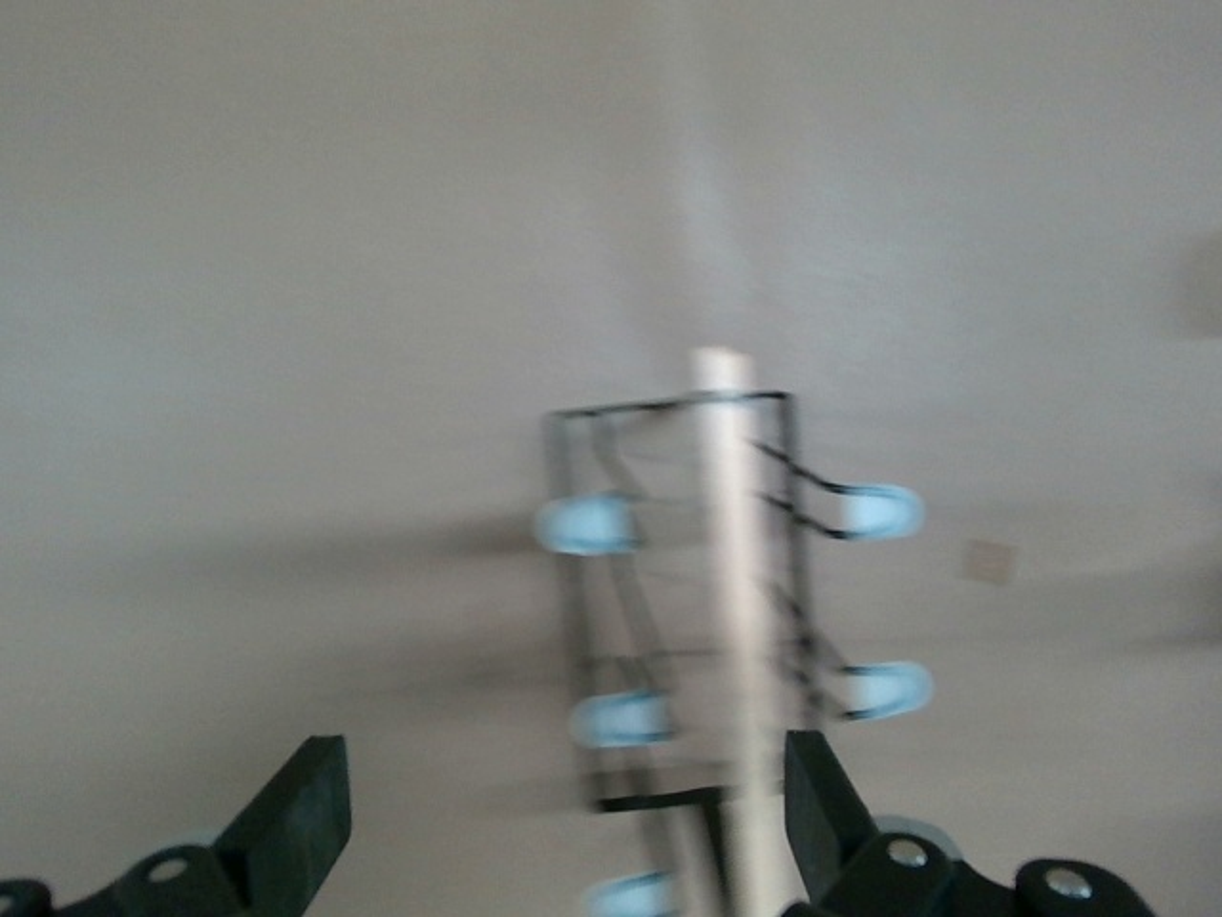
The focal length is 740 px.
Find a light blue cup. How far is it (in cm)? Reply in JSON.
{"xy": [592, 524], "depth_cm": 41.6}
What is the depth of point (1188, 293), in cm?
41.7
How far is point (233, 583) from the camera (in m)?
0.413
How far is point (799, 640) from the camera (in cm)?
42.4
